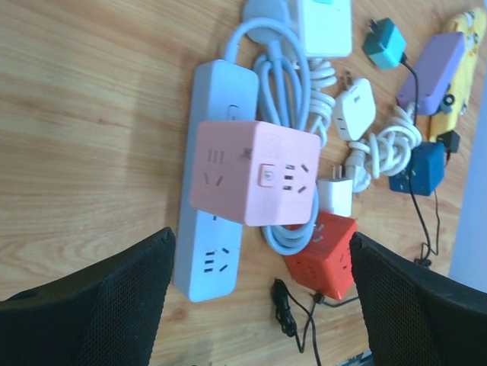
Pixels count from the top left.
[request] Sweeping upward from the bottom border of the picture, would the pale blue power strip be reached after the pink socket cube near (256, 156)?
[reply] Yes.
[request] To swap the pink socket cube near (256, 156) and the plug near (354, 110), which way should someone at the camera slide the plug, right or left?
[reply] Left.
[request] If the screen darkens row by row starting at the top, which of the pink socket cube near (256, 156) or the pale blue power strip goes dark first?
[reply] The pale blue power strip.
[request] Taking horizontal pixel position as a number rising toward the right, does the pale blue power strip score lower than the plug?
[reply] Yes.
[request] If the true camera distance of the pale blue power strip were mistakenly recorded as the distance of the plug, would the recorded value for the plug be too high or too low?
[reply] Too low.
